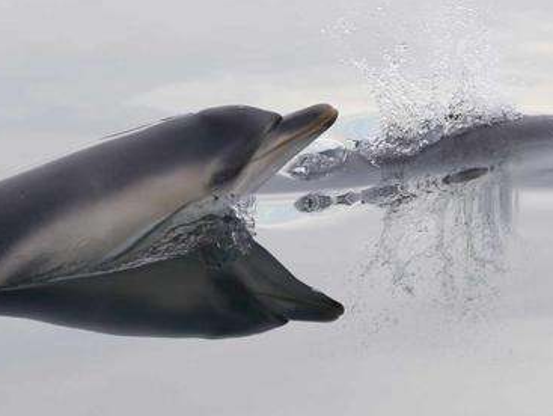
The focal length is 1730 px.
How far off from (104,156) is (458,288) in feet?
6.62

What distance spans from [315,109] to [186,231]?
0.97m

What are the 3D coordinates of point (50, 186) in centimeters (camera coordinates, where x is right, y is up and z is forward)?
(-118, 11, 906)

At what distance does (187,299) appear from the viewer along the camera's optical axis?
878cm

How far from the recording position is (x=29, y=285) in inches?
354

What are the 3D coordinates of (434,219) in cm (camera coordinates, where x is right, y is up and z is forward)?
(90, -6, 986)

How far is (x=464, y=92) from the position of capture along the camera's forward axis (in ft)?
38.4

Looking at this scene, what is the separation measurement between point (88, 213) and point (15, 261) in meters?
0.45

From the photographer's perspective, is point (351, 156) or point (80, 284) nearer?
point (80, 284)

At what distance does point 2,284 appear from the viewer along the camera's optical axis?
896cm

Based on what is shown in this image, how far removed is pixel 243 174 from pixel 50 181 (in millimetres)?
1062

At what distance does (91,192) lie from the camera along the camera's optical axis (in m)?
9.06

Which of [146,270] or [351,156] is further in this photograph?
[351,156]

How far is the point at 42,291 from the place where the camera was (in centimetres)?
892

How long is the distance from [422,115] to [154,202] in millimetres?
2880

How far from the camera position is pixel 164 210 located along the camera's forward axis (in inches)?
365

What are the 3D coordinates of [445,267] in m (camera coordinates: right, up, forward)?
(0.88, -0.31, 9.04)

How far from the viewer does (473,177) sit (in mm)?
10521

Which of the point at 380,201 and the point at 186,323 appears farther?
the point at 380,201

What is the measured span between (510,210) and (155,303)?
7.75 ft

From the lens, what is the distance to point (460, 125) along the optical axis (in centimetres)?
1128
